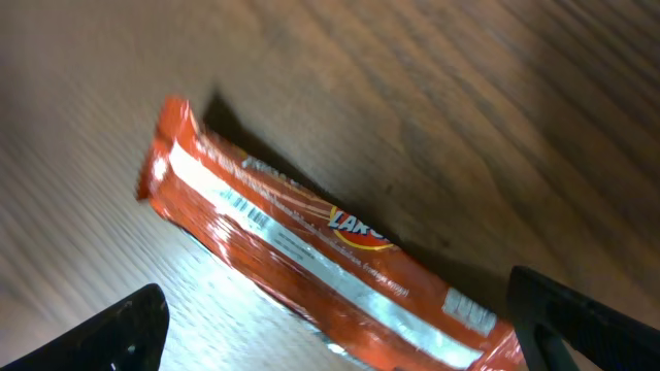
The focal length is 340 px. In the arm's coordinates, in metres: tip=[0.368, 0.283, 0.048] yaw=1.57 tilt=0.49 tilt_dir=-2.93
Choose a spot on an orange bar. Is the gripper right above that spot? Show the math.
Orange bar: pixel (308, 259)
Going straight down, the gripper lands at: (338, 275)
Error right in the picture ≈ -0.012 m
Error up in the picture ≈ 0.006 m
Picture right, in the arm's axes = (cos(yaw), sin(yaw)) = (cos(1.57), sin(1.57)) = (0.001, 1.000)
Picture up, in the arm's axes = (-sin(yaw), cos(yaw)) = (-1.000, 0.001)
Move = error right · picture right + error up · picture up = -0.012 · (0.001, 1.000) + 0.006 · (-1.000, 0.001) = (-0.006, -0.012) m
New position = tip + move = (0.368, 0.283) + (-0.006, -0.012) = (0.362, 0.271) m
Length of the move = √((-0.006)² + (-0.012)²) = 0.013 m
Lined up (within 0.02 m)? 0.013 < 0.02, so yes
